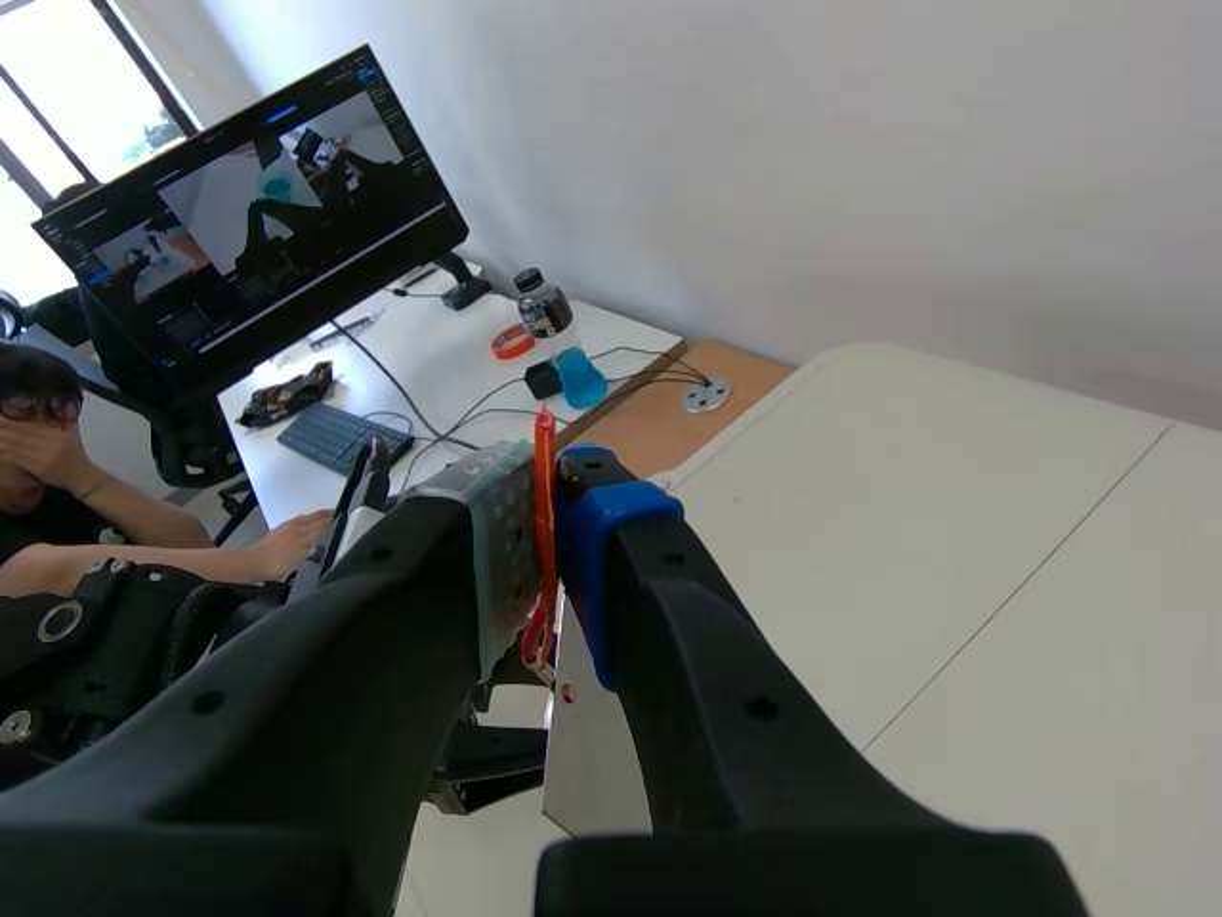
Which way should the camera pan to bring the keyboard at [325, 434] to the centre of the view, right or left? left
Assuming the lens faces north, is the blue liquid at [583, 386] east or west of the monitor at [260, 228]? east
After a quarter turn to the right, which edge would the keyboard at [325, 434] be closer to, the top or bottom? top
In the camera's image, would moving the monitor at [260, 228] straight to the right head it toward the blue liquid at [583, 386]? yes
